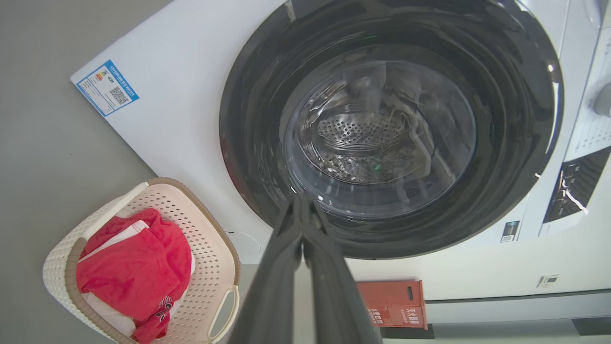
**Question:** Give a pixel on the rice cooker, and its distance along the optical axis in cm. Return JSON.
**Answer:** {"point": null, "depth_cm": null}

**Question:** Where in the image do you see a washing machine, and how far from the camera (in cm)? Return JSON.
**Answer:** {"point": [190, 96], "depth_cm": 36}

